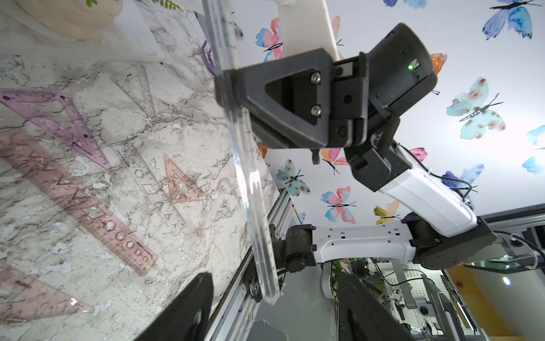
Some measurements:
What's the left-right and up-down distance between where the gripper is pointing and the purple set square seen at [58, 117]? (in cm) Answer in a sentence.
The planar move that aligns the end effector with the purple set square seen at [58, 117] is 26.7 cm to the left and 4.0 cm up.
To center the gripper on the small pink set square seen at [180, 186], go left or right? Answer in a sentence.
Relative to my fingers, the small pink set square seen at [180, 186] is on my left.
Figure out whether the long pink ruler seen at [80, 204] lies left or right of the hand. Answer in a sentence.
Compared with the jaws, the long pink ruler seen at [80, 204] is off to the left.
Looking down the gripper's axis, how far ahead of the tips is the long pink ruler seen at [80, 204]? (in cm) Answer in a sentence.
Ignoring sideways offset, the long pink ruler seen at [80, 204] is ahead of the fingertips along the tool axis by 12.7 cm.
how far in front of the tool tip is the purple set square seen at [58, 117], along the approach
(in cm) Answer in a sentence.
Along the tool axis, the purple set square seen at [58, 117] sits beyond the tool tip by 17.8 cm.
